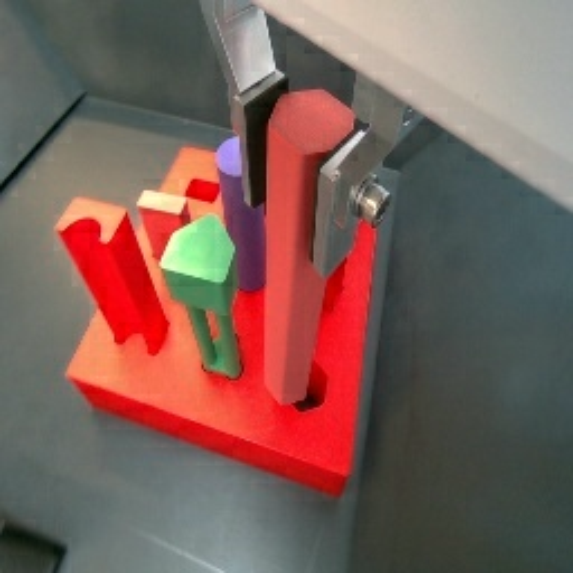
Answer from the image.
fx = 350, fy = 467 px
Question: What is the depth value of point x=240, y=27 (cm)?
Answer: Point x=240, y=27 sits about 12.6 cm away.

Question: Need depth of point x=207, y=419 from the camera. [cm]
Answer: About 26.0 cm from the camera.

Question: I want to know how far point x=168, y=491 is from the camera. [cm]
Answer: About 28.3 cm from the camera.

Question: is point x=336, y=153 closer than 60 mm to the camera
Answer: no

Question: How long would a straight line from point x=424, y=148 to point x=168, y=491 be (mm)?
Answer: roughly 397 mm

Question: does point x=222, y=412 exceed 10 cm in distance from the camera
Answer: yes

